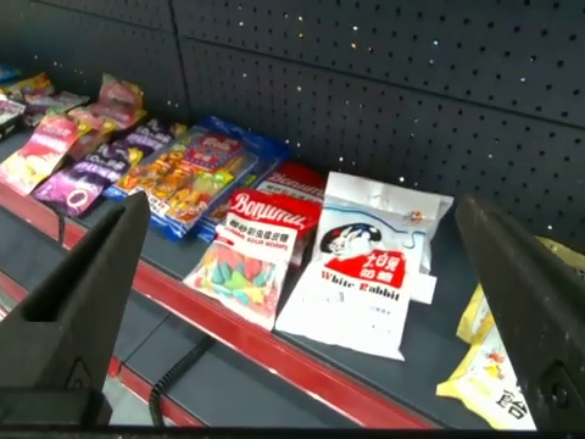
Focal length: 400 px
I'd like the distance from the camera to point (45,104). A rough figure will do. 79cm
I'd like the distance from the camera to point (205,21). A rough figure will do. 58cm
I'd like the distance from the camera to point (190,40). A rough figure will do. 61cm
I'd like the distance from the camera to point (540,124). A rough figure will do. 45cm
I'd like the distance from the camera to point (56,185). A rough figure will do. 59cm
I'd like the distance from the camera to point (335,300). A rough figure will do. 44cm
